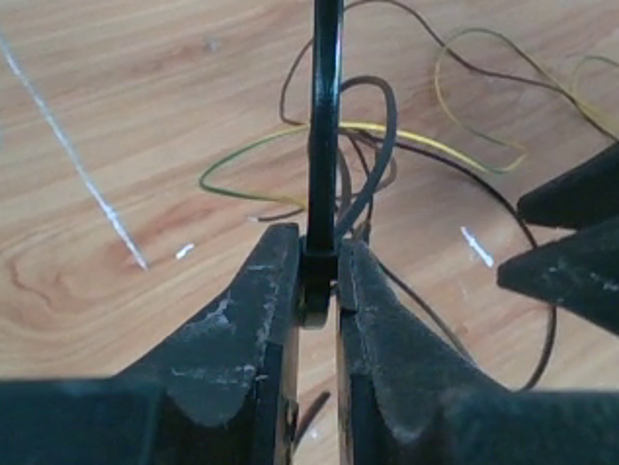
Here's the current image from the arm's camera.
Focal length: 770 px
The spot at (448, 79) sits 0.431 metres from the camera.
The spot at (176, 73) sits 0.364 metres from the camera.
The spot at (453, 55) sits 0.437 metres from the camera.
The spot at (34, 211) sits 0.321 metres from the camera.
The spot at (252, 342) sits 0.092 metres from the camera.
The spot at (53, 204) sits 0.325 metres from the camera.
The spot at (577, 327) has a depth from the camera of 0.417 metres.
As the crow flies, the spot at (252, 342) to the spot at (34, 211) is 0.255 metres.
